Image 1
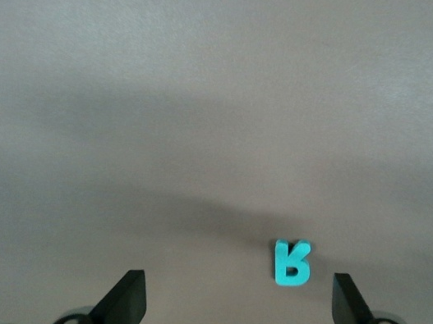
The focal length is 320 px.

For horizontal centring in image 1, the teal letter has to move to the left.
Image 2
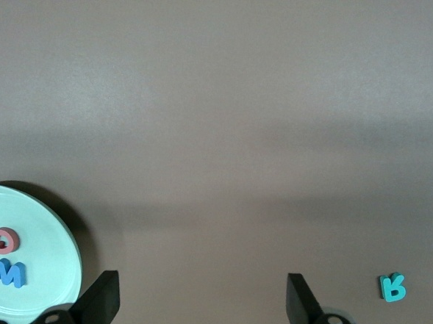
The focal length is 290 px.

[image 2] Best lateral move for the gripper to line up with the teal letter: right.
